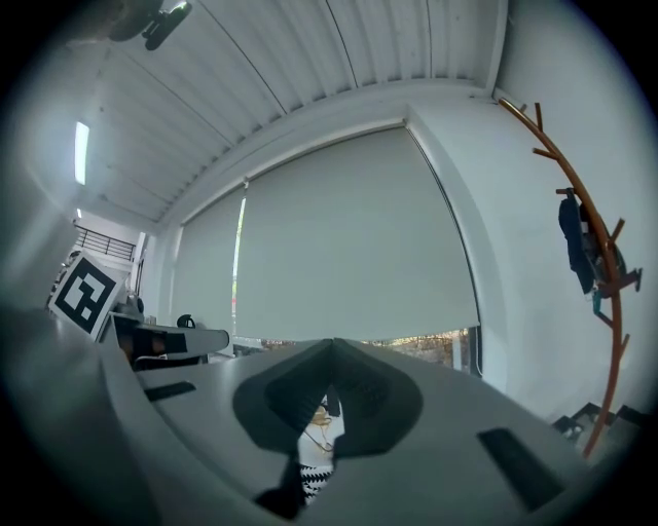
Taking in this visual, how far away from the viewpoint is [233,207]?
4.795ft

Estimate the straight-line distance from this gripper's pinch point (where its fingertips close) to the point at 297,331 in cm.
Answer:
92.0

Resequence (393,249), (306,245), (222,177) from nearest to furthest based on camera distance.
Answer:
(393,249) < (306,245) < (222,177)

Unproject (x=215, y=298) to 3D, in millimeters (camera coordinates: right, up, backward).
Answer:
(-1121, -338, -1255)

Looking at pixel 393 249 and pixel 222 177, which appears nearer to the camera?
pixel 393 249

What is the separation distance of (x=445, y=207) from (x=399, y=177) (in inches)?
14.38

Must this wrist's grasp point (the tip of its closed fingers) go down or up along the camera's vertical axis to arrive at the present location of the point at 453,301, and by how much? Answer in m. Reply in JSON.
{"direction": "down", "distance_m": 0.149}

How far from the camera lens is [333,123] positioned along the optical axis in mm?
1076

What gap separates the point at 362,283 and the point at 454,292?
1.674 feet

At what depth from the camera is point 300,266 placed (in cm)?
101.0

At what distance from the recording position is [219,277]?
50.74 inches

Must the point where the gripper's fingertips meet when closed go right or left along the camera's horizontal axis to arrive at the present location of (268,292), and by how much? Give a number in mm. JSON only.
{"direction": "left", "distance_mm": 451}

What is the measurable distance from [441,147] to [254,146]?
1.600m

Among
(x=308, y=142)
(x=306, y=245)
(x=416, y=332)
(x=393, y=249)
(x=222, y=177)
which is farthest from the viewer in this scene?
(x=222, y=177)

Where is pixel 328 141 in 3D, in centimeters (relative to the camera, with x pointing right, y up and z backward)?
(-4.0, 109.9, -118.4)

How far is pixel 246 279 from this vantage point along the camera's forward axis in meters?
1.155

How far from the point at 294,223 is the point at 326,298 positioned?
598mm

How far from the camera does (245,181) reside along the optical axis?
1477 millimetres

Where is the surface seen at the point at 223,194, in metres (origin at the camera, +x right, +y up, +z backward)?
(-1.352, 0.849, -1.595)

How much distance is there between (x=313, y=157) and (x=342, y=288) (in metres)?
1.170

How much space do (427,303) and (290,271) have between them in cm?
85.0

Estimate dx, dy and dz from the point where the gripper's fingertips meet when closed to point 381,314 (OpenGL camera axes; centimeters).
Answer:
(26.9, -22.4, -67.9)

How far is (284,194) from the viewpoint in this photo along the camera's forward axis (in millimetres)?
1226

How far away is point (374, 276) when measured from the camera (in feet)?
2.770

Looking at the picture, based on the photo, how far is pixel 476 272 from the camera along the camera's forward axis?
2.166ft

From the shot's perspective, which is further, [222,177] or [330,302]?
[222,177]

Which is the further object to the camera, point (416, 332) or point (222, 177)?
point (222, 177)
